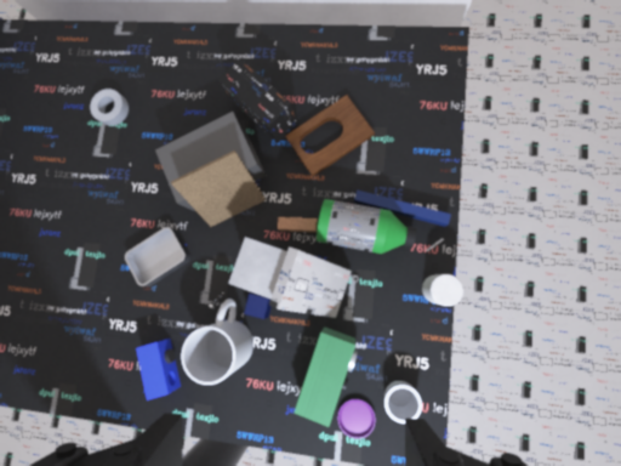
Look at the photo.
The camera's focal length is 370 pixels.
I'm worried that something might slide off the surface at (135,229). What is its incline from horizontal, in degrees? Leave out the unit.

0

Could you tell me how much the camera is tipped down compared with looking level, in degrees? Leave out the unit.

80

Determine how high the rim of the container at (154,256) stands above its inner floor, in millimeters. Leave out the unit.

18

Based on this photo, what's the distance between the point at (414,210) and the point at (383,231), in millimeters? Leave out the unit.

74

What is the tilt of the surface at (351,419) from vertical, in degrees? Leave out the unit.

90

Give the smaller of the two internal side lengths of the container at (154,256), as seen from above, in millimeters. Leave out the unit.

57

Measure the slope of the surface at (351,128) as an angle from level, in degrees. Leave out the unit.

0

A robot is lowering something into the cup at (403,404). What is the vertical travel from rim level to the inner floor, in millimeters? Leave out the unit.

41

